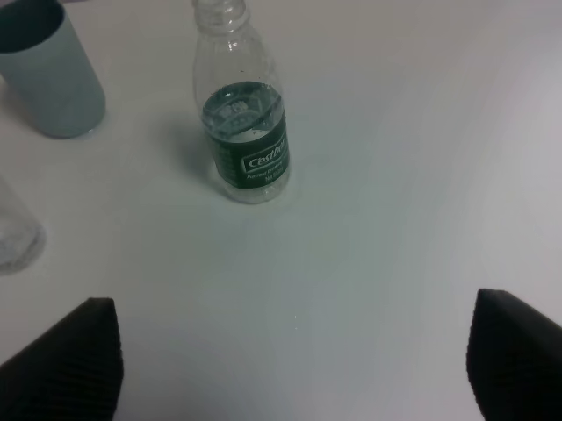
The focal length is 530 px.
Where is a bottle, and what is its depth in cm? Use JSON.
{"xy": [237, 87], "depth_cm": 32.9}
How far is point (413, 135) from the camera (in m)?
0.442
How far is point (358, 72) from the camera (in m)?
0.494
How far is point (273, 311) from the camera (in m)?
0.360
